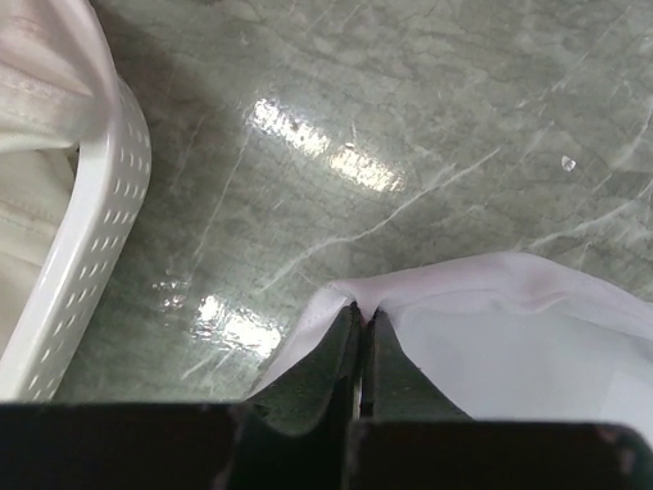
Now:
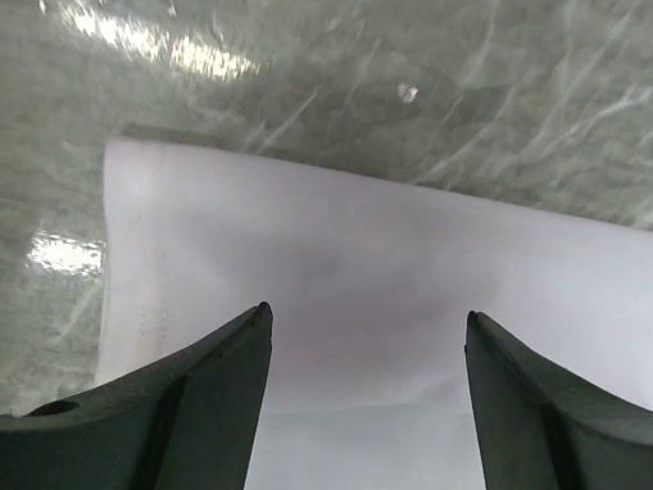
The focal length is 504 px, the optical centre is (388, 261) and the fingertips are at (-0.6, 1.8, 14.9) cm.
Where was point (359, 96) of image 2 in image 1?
[530, 159]
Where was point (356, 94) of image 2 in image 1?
[527, 156]
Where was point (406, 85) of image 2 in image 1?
[567, 157]
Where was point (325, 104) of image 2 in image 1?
[503, 159]
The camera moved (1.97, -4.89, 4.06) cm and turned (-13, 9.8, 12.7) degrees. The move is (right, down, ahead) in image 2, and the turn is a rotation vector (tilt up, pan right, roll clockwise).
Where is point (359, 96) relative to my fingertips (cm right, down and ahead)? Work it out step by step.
Match in image 1: (530, 159)
Lens distortion: small
With the camera's turn undone = (530, 159) rotated by (13, -9.8, -12.7) degrees = (408, 16)
Disparity in y = 16 - 96 = -80 px
Pixels from centre = 16 - 261 = -245 px
Depth = (focal length × move down - pixels from centre × move ahead) / disparity = (504 × (-4.89) - (-245) × 4.06) / (-80) = (-2464.56 - (-994.7)) / (-80) = -1469.86 / (-80) = 18.4 cm
Right of the camera = (x - centre x) × depth / focal length = (359 - 388) × 18.4 / 504 = -1.1 cm
Down from the camera = (y - centre y) × depth / focal length = (96 - 261) × 18.4 / 504 = -6.0 cm
Offset = (right, down, depth) - fingertips = (-1.1, -6.0, 18.4) - (-0.6, 1.8, 14.9) = (-0.5, -7.8, 3.5) cm
Between the fingers? no
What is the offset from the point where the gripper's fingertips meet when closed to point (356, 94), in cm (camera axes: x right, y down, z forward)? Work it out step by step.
Match in image 1: (527, 156)
Lens distortion: small
With the camera's turn undone = (527, 156) rotated by (13, -9.8, -12.7) degrees = (405, 13)
Disparity in y = 13 - 94 = -81 px
Pixels from centre = 13 - 261 = -248 px
Depth = (focal length × move down - pixels from centre × move ahead) / disparity = (504 × (-4.89) - (-248) × 4.06) / (-81) = (-2464.56 - (-1006.88)) / (-81) = -1457.68 / (-81) = 18.0 cm
Right of the camera = (x - centre x) × depth / focal length = (356 - 388) × 18.0 / 504 = -1.1 cm
Down from the camera = (y - centre y) × depth / focal length = (94 - 261) × 18.0 / 504 = -6.0 cm
Offset = (right, down, depth) - fingertips = (-1.1, -6.0, 18.0) - (-0.6, 1.8, 14.9) = (-0.5, -7.8, 3.1) cm
Between the fingers? no
